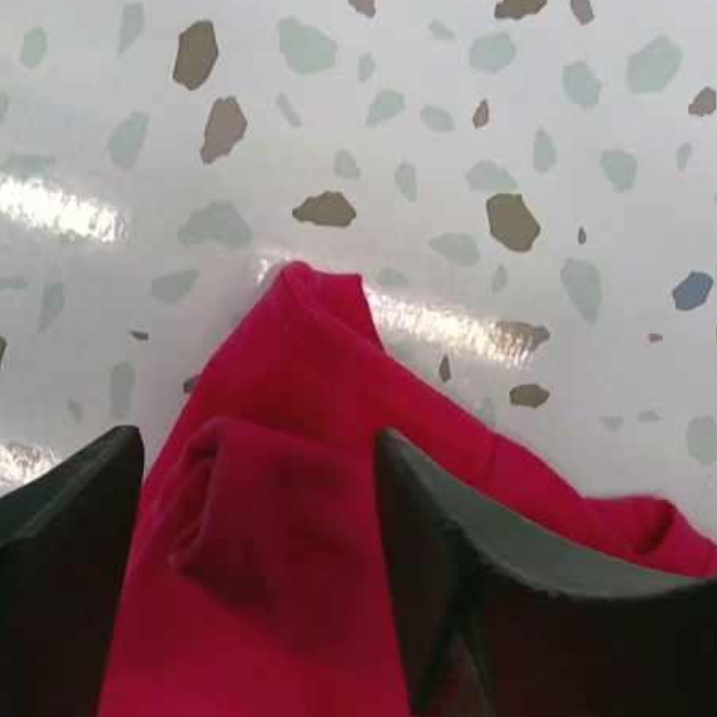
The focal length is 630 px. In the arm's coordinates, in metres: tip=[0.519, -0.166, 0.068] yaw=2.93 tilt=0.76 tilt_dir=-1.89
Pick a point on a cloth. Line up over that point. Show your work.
Cloth: at (256, 612)
Spot straight below the gripper: (254, 436)
Offset right in the picture ~ 0.001 m
Offset up in the picture ~ -0.048 m
Picture right, in the arm's axes = (cos(yaw), sin(yaw)) = (cos(2.93), sin(2.93)) = (-0.978, 0.210)
Picture up, in the arm's axes = (-sin(yaw), cos(yaw)) = (-0.210, -0.978)
Move = offset right * picture right + offset up * picture up = 0.001 * (-0.978, 0.210) + (-0.048) * (-0.210, -0.978) = (0.009, 0.047) m
Target = tip + move = (0.519, -0.166) + (0.009, 0.047) = (0.528, -0.119) m
Length of the move = sqrt(0.009**2 + 0.047**2) = 0.048 m
Already lined up (within 0.02 m)? 0.048 >= 0.02, so no
